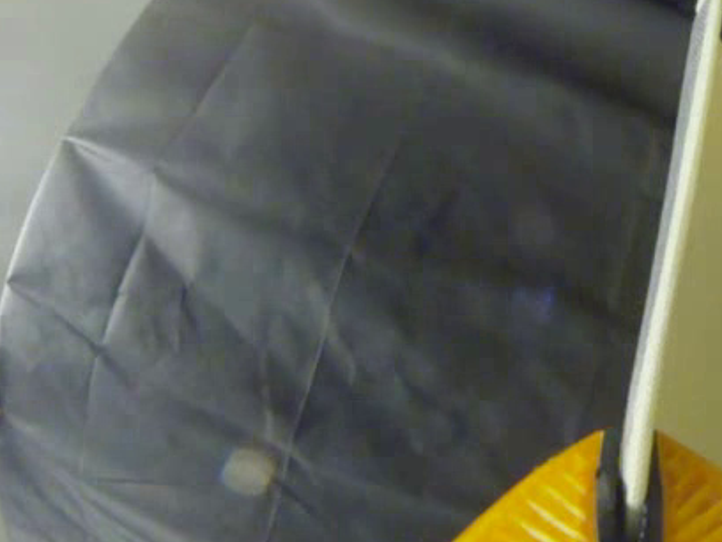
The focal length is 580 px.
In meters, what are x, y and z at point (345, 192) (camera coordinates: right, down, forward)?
(-0.024, -0.126, 0.841)

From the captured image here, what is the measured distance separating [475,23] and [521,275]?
1.628 ft

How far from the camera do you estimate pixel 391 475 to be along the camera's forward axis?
2.377 ft

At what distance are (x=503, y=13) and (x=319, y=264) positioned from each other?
553mm

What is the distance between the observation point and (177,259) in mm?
887

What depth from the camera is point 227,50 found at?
99.7cm

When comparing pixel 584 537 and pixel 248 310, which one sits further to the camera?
pixel 248 310

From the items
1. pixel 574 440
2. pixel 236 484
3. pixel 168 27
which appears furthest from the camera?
pixel 168 27

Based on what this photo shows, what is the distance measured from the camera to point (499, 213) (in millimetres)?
773

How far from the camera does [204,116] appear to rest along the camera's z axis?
0.958 meters

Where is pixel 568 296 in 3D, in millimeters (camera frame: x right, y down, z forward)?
(267, 40, 720)

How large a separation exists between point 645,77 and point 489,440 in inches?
26.00

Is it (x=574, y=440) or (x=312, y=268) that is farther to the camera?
(x=312, y=268)

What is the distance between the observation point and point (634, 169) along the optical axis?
0.740 meters

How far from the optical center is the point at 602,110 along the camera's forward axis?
774 millimetres

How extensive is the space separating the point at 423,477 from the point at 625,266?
42.0cm

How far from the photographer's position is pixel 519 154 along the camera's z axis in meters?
0.789
